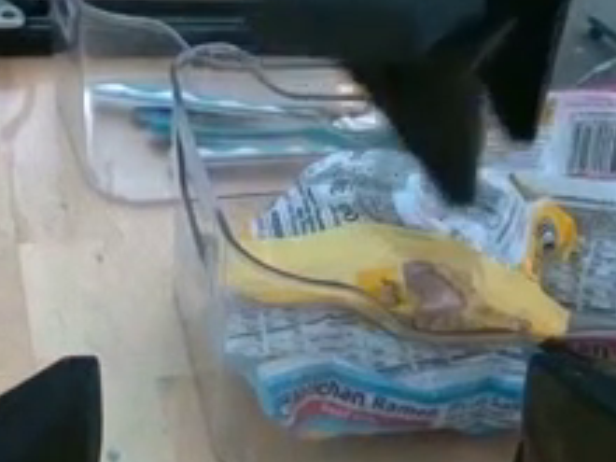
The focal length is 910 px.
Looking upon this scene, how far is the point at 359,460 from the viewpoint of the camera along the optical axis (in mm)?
347

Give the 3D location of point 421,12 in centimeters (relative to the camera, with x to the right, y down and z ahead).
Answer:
(2.7, -5.4, 22.6)

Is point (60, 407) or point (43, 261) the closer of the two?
point (60, 407)

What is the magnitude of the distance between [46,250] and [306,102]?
212 millimetres

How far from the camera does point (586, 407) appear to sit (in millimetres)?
92

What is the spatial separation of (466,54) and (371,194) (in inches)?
2.79

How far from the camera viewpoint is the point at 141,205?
46.9cm

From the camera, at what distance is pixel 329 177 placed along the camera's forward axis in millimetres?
323

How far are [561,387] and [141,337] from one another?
12.03 inches

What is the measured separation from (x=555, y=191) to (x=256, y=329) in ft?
0.481

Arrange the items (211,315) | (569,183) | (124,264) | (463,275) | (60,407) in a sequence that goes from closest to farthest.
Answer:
(60,407) → (463,275) → (211,315) → (569,183) → (124,264)

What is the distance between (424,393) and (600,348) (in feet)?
0.279

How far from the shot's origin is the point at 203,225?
1.099 ft

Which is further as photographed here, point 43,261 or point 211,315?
point 43,261

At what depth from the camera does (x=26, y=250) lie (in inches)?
16.56

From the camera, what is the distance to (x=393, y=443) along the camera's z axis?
0.357m

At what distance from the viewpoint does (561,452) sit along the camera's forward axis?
0.098 m

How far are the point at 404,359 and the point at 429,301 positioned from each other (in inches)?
1.28

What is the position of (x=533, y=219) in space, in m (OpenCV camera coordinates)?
(0.085, -0.004, 0.356)

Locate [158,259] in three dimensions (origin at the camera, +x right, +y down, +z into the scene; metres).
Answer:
(-0.073, 0.014, 0.433)

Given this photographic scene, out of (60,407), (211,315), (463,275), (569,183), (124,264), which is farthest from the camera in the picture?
(124,264)

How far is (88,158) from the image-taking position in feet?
1.620

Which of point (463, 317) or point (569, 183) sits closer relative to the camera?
point (463, 317)
